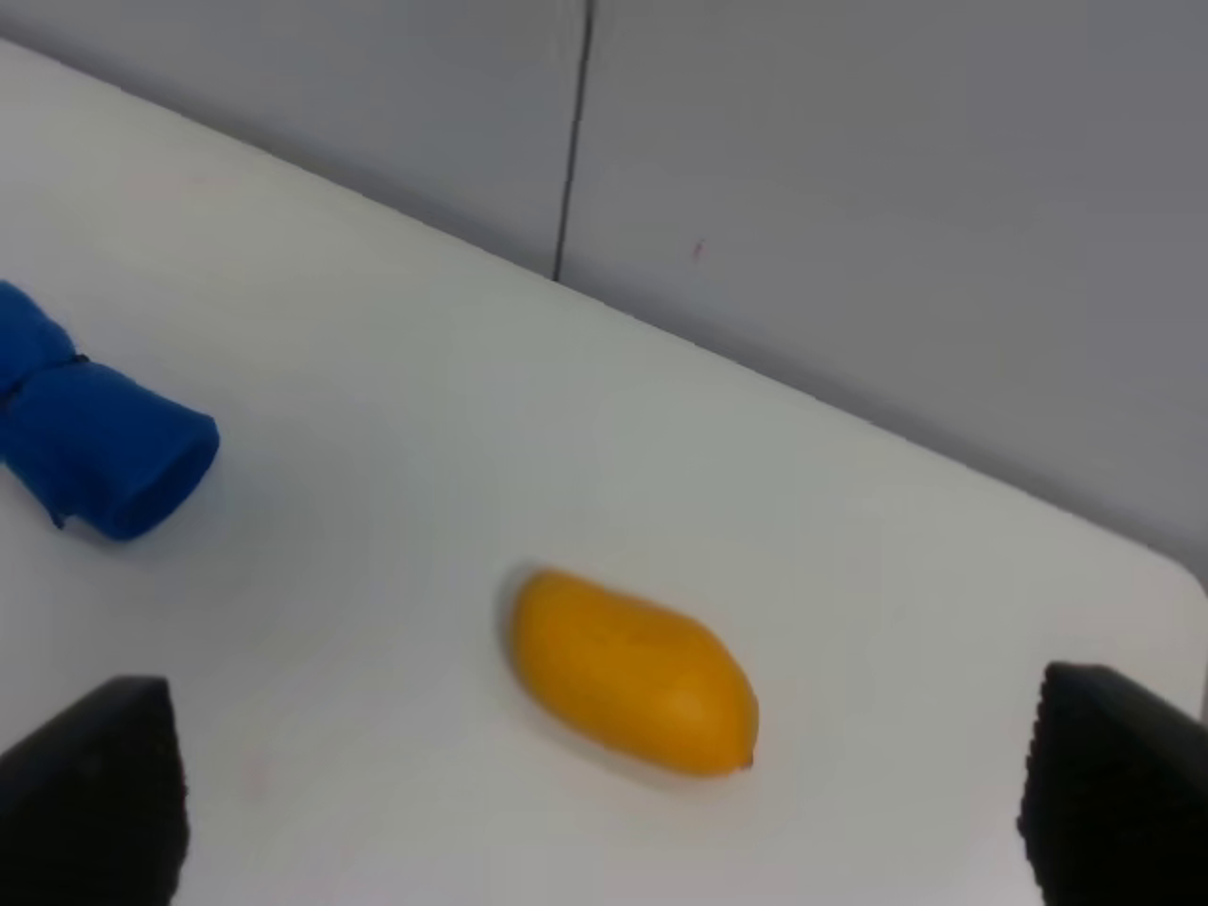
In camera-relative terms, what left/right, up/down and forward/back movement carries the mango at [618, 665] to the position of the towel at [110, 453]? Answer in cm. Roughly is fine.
21 cm left; 9 cm up; 1 cm forward.
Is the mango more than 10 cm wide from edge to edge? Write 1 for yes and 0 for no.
0
